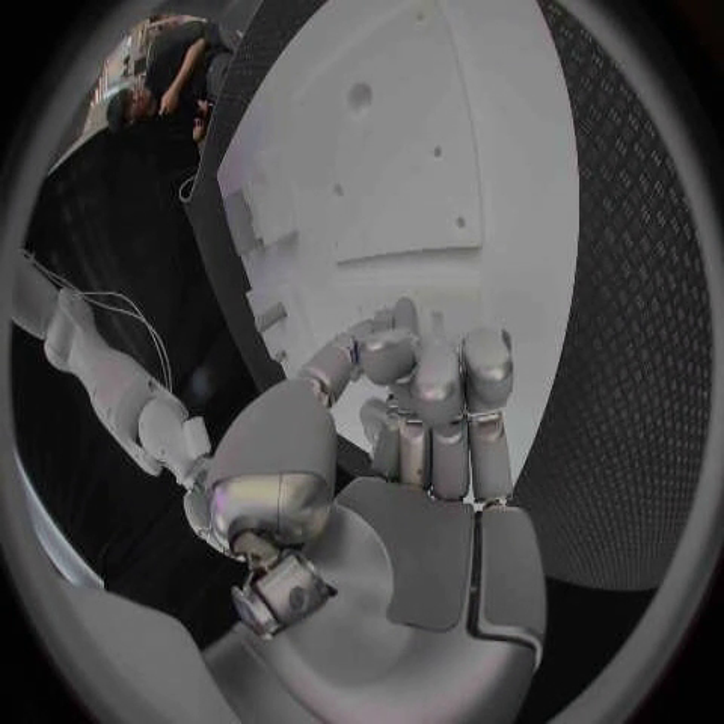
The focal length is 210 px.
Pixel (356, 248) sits 5.3 in from the camera.
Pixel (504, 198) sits 2.9 in from the camera.
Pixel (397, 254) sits 5.0 in from the camera.
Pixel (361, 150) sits 3.8 in from the camera.
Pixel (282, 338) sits 10.6 in from the camera.
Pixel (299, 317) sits 8.6 in from the camera.
